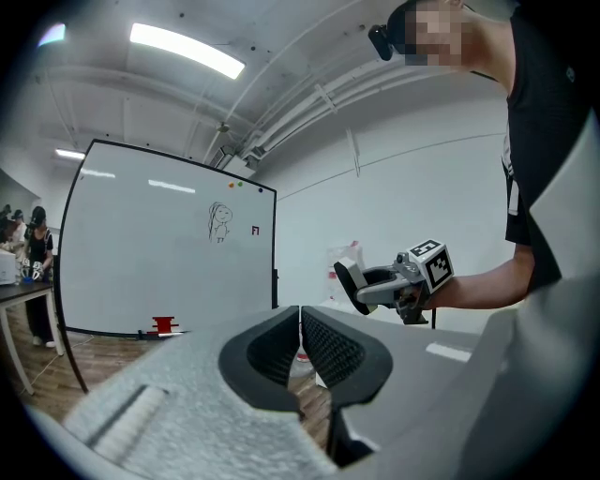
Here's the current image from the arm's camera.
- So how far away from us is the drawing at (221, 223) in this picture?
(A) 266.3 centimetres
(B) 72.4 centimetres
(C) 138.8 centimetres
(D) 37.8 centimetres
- B
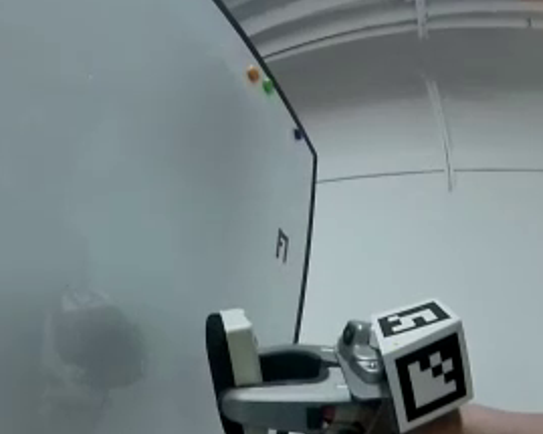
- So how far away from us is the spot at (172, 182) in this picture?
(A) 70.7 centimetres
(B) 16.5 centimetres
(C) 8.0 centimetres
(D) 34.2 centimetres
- D
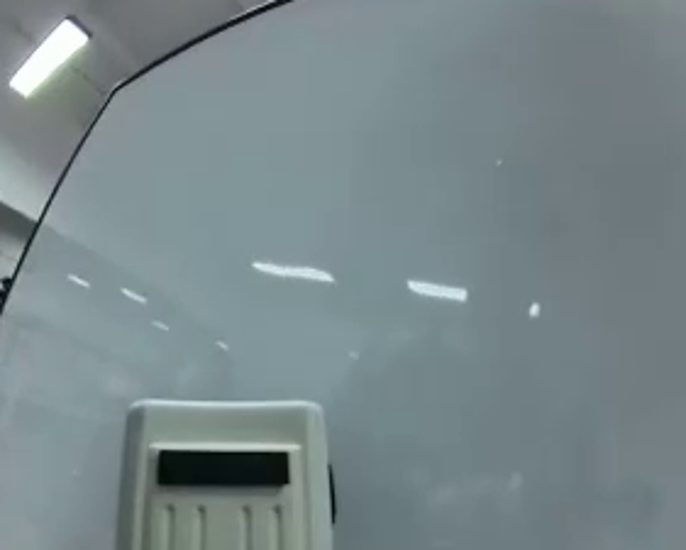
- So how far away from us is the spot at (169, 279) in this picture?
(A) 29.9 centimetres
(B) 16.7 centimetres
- A
